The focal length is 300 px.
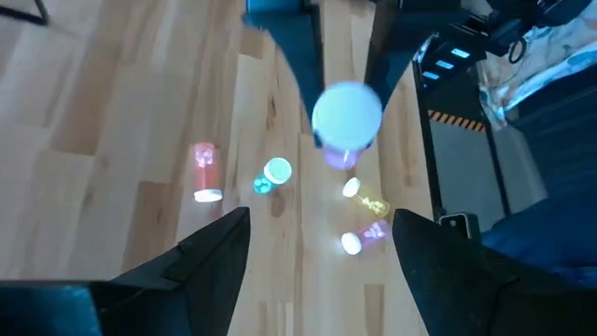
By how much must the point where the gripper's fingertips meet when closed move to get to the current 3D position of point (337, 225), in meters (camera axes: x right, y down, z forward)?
(0.037, 0.051, 0.276)

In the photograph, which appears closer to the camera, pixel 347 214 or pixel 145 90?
pixel 145 90

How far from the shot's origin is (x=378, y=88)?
153mm

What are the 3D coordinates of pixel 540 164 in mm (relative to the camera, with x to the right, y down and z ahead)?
(1673, -39, 2082)

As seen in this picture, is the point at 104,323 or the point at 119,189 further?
the point at 119,189

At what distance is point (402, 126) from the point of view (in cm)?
49.1

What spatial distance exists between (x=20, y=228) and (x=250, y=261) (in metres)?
0.207

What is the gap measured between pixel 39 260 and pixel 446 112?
2121mm

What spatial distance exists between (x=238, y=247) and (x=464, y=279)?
0.059 metres

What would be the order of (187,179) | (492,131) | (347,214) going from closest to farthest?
1. (187,179)
2. (347,214)
3. (492,131)

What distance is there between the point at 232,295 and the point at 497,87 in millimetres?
2707

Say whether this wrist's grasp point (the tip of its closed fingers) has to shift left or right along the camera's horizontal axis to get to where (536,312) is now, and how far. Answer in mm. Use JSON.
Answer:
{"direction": "right", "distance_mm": 30}

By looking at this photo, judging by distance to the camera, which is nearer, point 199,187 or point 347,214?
point 199,187

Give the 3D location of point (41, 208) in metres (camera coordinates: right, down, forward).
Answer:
(-0.234, 0.035, 0.270)

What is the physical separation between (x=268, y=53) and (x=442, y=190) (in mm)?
1579

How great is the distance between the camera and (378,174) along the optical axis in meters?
0.439

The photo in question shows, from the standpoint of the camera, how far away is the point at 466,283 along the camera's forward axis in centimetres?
6.8

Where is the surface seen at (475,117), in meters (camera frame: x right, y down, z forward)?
(1.210, -0.368, 2.076)

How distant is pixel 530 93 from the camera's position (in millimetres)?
2180

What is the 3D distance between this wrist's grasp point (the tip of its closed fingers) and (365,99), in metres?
0.051

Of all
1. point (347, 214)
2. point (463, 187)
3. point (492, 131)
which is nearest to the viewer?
point (347, 214)

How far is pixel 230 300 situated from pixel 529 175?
2.607 meters

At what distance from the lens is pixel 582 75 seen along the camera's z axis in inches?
76.49

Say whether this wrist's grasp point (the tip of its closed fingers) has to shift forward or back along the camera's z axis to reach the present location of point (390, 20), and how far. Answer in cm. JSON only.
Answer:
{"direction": "forward", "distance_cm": 2.7}

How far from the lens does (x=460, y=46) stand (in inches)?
25.43

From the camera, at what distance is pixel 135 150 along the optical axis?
1.043ft

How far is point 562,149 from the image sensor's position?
198.3 centimetres
